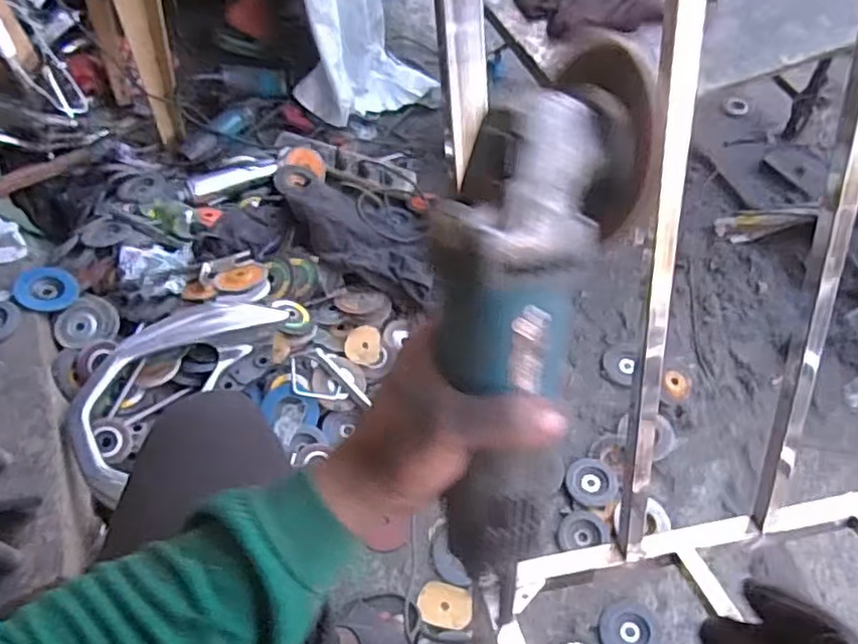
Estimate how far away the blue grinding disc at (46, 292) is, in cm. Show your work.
Opposite edges: (11, 291), (81, 290)
Physical size ≈ 12.6 cm
Apparent size = √((81 − 11)² + (291 − 290)²) = 70 px
Focal length ≈ 660 px
Depth = focal length × physical size ÷ apparent size = 660 × 12.6 ÷ 70 = 118.8 cm
